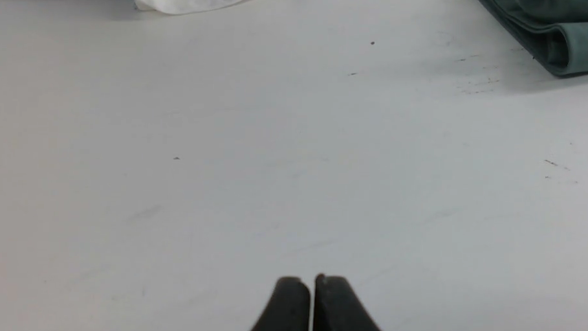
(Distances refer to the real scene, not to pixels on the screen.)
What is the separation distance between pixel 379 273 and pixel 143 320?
11.4 centimetres

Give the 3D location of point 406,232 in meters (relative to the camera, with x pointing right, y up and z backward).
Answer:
(0.058, -0.035, -0.302)

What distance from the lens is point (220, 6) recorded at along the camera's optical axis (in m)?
0.536

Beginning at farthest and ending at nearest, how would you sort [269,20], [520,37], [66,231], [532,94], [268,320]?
[269,20]
[520,37]
[532,94]
[66,231]
[268,320]

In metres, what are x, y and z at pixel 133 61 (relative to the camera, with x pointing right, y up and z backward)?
(-0.129, 0.084, -0.474)

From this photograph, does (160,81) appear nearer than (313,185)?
No

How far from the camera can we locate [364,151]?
1.168 ft

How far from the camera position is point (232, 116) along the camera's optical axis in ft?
1.310

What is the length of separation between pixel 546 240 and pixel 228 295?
15.9 centimetres

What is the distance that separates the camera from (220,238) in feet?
1.020

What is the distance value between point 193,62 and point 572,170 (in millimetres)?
284

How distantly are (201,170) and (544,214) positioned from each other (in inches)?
7.69

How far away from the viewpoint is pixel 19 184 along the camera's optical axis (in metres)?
0.364

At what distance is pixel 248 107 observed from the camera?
0.406 metres

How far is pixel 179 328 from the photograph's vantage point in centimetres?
26.9

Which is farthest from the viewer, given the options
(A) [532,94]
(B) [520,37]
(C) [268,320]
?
(B) [520,37]

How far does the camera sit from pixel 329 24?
49.0 cm

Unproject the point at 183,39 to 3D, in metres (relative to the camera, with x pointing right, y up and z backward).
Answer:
(-0.093, 0.106, -0.495)

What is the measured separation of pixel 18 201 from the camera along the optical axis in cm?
35.2

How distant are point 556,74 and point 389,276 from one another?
0.207 metres

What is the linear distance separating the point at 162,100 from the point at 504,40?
0.850 ft

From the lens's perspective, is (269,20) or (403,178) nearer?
(403,178)

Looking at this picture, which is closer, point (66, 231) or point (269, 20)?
point (66, 231)
